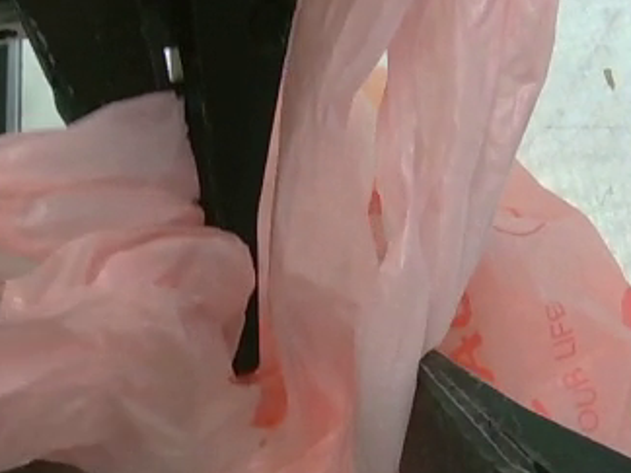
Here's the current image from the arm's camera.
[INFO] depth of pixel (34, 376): 3.8 inches.
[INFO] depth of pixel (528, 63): 5.3 inches.
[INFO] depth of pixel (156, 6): 4.8 inches.
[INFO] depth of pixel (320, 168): 5.3 inches.
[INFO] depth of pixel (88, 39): 4.7 inches.
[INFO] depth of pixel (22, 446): 3.8 inches.
